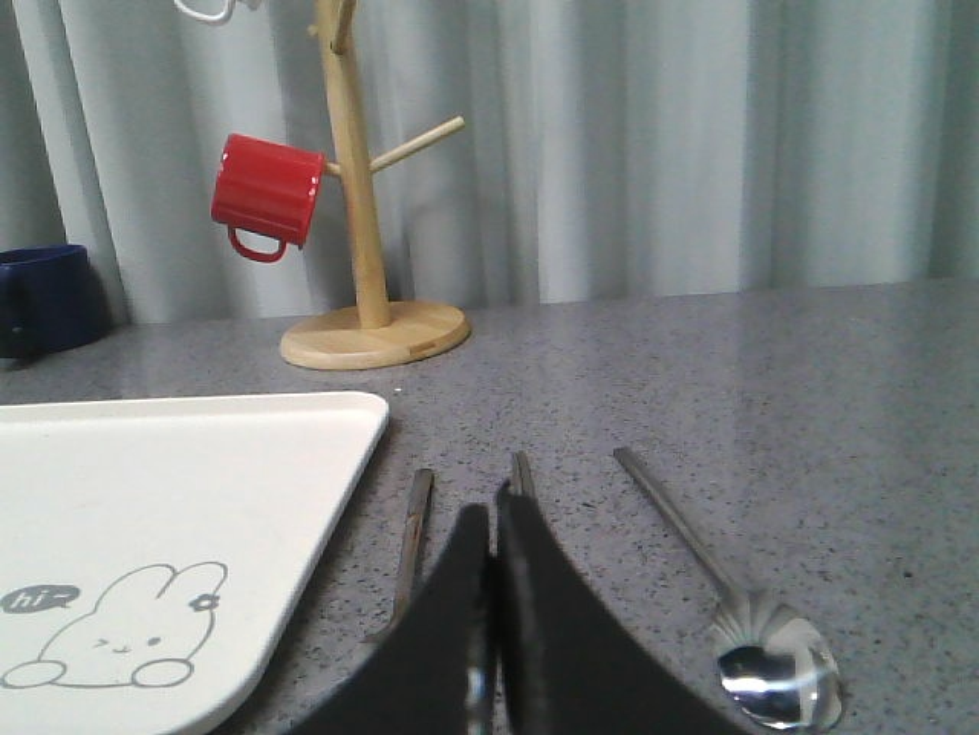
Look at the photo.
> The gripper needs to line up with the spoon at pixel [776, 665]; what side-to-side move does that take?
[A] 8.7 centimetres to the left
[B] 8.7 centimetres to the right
B
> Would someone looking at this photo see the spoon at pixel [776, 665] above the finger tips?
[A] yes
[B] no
B
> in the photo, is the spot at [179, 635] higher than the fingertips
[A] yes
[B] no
B
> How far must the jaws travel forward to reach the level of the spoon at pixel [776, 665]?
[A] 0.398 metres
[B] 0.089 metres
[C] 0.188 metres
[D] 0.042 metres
B
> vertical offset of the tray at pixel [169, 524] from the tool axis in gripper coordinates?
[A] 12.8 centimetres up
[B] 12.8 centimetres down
B
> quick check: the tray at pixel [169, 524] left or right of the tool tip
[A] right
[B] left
B
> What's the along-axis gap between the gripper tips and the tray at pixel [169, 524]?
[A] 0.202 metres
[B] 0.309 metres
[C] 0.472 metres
A
